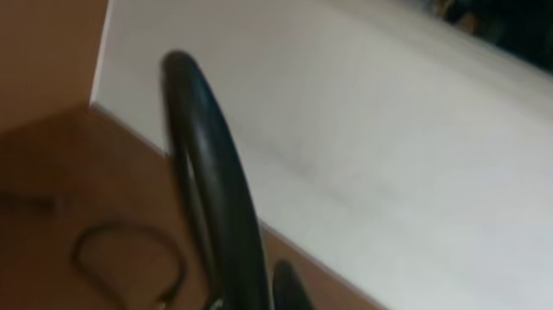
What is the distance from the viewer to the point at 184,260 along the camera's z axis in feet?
2.090

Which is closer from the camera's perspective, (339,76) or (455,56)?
(455,56)

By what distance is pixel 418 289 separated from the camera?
665 millimetres

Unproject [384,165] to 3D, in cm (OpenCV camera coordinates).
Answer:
(14.3, 1.3, 62.1)

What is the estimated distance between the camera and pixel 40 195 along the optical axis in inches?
24.88

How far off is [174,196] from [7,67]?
0.303 meters

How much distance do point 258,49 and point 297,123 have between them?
11.8 cm

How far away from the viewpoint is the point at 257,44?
0.644m

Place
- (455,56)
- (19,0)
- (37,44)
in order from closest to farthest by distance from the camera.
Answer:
1. (455,56)
2. (19,0)
3. (37,44)

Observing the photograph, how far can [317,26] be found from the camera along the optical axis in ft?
1.949

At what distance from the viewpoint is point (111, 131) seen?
31.26 inches

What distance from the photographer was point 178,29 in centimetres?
69.5

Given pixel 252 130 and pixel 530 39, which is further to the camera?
pixel 252 130

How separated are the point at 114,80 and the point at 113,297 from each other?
39.3 centimetres

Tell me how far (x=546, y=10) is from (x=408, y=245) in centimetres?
34.5

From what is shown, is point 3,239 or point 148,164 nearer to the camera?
point 3,239

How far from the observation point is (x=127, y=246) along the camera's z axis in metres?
0.621

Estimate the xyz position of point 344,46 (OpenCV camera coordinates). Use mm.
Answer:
(87, -140, 586)

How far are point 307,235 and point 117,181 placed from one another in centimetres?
30.2

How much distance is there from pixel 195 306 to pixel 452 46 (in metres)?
0.443

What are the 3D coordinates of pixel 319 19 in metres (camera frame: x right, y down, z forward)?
(0.056, -0.176, 0.589)

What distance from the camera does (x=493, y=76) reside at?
523 millimetres

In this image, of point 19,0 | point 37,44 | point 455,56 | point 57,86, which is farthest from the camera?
point 57,86
